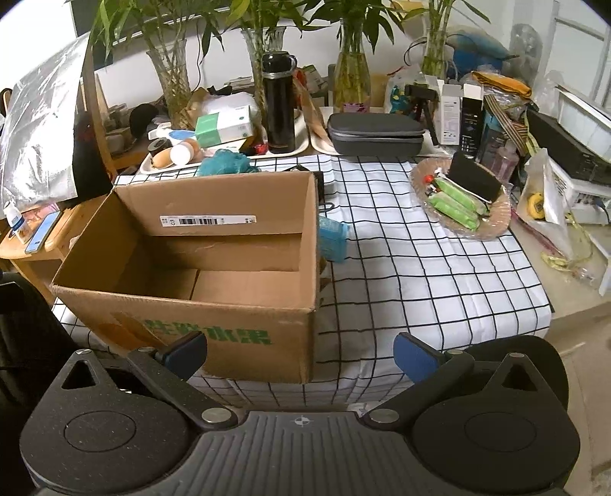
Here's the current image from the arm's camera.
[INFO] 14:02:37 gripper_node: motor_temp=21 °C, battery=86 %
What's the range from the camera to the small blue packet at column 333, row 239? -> ~43.8 cm
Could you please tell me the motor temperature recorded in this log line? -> 21 °C
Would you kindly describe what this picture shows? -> A gripper faces a cluttered table with a checked black-and-white cloth, holding an open cardboard box, a dark bottle, a dark case, a round dish of items and glass vases of green stems.
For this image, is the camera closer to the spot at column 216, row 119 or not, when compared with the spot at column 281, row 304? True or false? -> False
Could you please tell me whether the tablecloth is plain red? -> No, it isn't.
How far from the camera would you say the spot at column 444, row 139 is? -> ~61.6 cm
